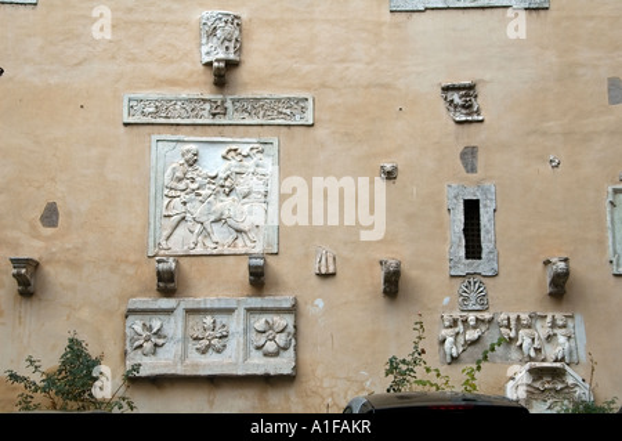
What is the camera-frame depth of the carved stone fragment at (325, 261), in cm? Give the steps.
Edges: (325, 248), (325, 276)
Real size across the view ≈ 31.5 cm
Size in pixels = 276 - 248 = 28 px
Focal length ≈ 1110 px
Distance from the camera = focal length · real size / size in pixels = 1110 · 31.5 / 28 = 1248.8 cm
